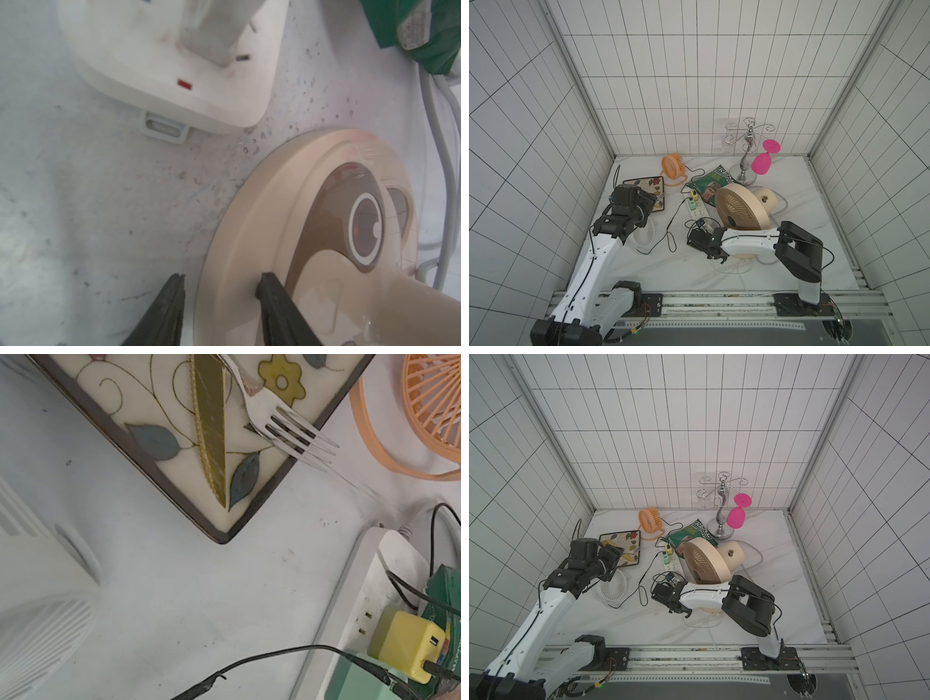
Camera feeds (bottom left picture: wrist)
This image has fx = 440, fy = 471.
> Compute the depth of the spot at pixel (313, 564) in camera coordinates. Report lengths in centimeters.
Looks like 33.6 cm.
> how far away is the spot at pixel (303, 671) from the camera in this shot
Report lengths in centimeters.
Maybe 33.1 cm.
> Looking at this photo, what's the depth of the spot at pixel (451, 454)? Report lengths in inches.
The depth is 11.8 in.
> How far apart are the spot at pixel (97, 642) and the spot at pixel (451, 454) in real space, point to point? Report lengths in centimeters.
Roughly 25.7 cm.
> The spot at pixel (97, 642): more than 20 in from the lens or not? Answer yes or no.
No
